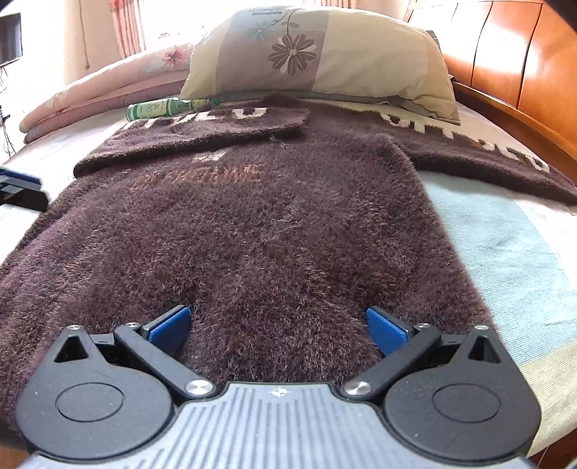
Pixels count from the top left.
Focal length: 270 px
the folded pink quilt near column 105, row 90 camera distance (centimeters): 73.5
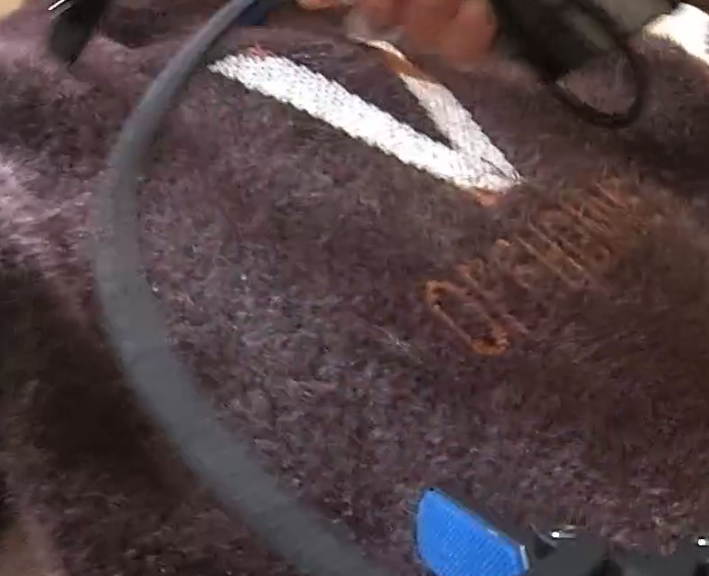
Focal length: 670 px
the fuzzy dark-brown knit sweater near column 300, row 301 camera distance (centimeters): 19.4
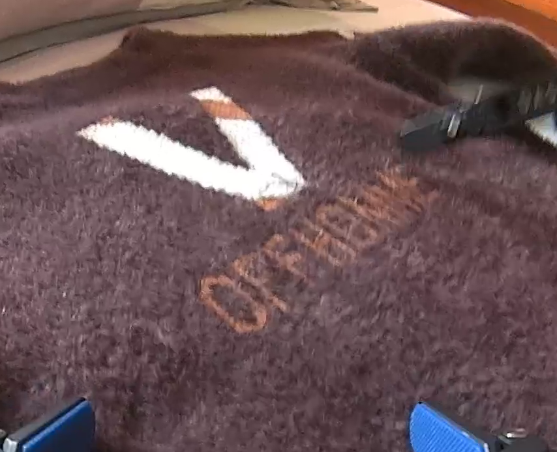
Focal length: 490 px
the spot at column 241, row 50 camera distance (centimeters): 38.7
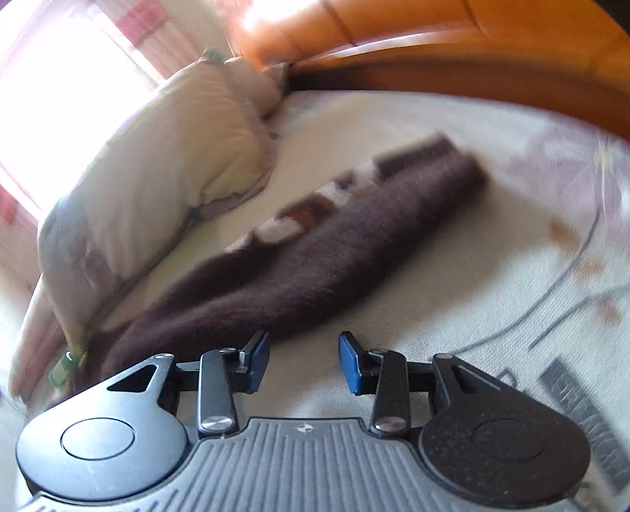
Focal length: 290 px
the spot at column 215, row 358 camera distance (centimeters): 8.9
